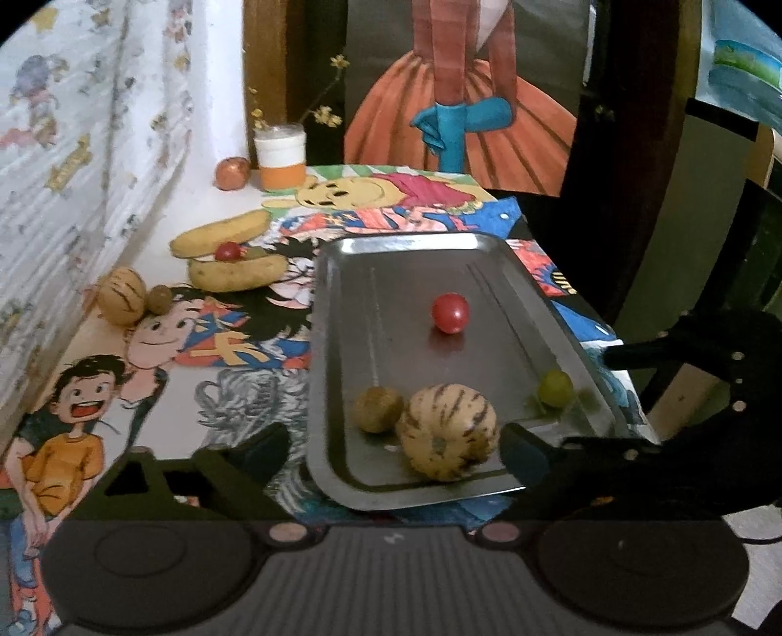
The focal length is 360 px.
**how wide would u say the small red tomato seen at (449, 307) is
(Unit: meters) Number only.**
0.030

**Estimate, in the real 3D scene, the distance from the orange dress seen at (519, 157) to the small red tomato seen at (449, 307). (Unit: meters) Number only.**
0.777

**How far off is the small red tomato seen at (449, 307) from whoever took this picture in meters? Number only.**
0.281

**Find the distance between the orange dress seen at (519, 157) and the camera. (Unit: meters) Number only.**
0.836

